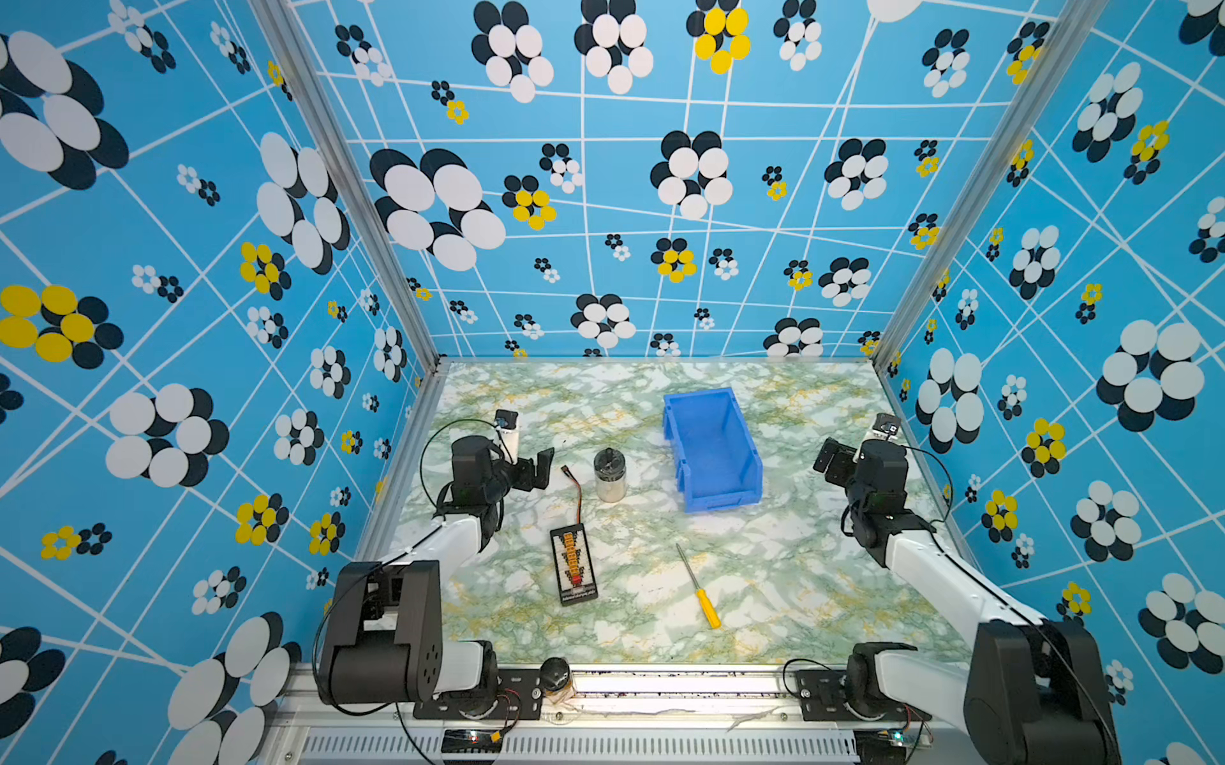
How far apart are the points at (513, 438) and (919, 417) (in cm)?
93.5
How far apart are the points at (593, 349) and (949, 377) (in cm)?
82.2
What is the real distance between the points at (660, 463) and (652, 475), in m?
0.04
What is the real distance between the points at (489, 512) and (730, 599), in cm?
46.3
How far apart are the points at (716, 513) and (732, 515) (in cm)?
3.2
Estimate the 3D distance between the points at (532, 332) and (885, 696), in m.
1.00
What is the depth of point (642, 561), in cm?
89.4
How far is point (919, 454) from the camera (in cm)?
109.3
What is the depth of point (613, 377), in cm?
119.2
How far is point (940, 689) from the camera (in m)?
0.52
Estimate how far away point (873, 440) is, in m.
0.70
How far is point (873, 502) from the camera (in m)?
0.67
